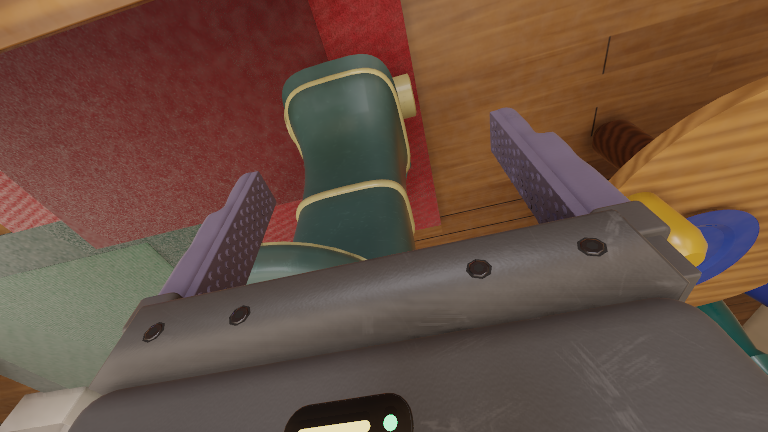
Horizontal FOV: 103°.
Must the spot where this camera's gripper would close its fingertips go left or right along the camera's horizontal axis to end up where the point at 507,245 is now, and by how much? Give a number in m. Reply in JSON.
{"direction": "right", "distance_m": 0.030}

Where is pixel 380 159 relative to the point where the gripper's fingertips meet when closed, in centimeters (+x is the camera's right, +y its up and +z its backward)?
(-0.4, 11.9, -65.0)

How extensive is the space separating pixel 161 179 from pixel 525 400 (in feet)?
5.355

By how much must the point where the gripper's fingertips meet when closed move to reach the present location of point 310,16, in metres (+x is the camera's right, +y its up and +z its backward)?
(-0.230, 0.610, -0.840)

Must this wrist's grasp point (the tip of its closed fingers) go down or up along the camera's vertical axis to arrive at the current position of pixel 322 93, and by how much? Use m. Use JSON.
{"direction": "up", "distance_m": 0.324}

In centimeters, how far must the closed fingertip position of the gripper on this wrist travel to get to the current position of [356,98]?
79.5

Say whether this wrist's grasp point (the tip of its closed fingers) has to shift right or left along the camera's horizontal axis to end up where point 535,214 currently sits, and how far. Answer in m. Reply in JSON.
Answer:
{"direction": "right", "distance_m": 0.058}

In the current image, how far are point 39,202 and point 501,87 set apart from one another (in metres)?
2.035

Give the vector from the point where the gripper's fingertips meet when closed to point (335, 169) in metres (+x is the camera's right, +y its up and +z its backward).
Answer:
(-0.121, 0.094, -0.657)

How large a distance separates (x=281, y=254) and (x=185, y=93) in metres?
1.122

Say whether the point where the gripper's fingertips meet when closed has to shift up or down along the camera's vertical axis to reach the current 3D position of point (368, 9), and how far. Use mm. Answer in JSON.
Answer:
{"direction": "up", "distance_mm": 632}

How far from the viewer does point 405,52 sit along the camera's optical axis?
1.074m

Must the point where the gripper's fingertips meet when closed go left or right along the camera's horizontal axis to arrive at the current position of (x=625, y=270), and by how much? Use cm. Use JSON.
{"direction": "right", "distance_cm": 4.5}

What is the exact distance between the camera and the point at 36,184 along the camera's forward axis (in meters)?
1.322

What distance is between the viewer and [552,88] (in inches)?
47.02

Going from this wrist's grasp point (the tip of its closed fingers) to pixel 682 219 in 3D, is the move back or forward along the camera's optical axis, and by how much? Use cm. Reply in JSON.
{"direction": "forward", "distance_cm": 53.9}

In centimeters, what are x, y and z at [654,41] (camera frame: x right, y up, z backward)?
(96.5, 62.2, -110.7)

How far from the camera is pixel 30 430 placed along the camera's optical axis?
2558 mm

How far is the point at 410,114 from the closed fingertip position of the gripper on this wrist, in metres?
1.015

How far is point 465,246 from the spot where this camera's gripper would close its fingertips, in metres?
0.094
